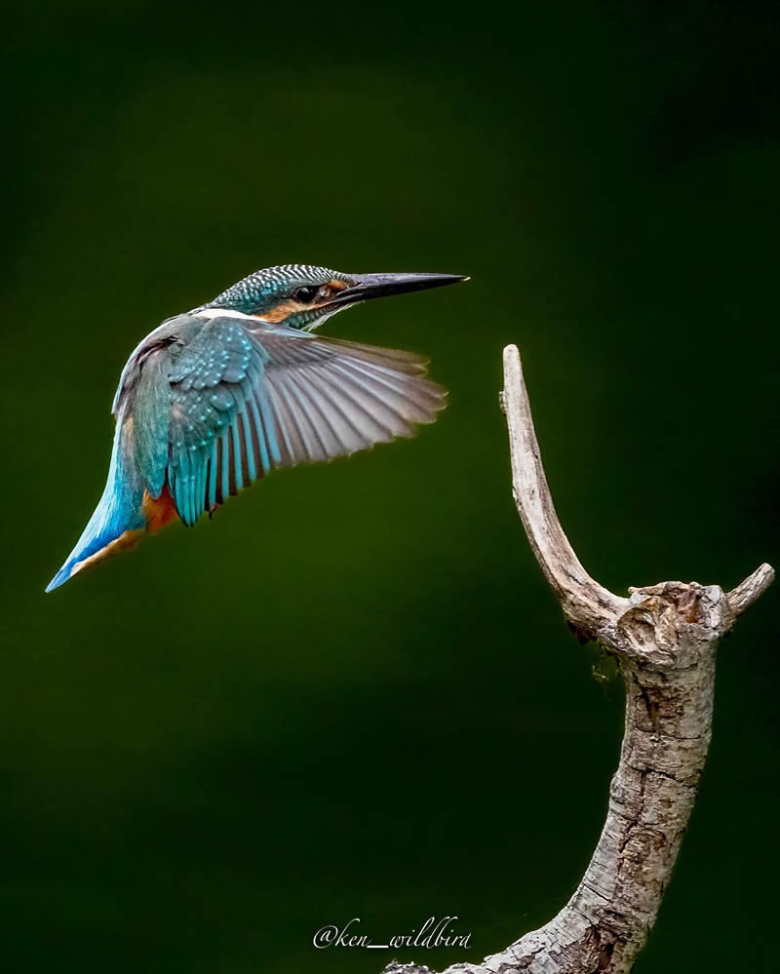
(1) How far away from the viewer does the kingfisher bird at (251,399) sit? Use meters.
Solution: about 0.59 meters
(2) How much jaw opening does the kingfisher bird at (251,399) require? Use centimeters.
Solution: about 6 centimeters
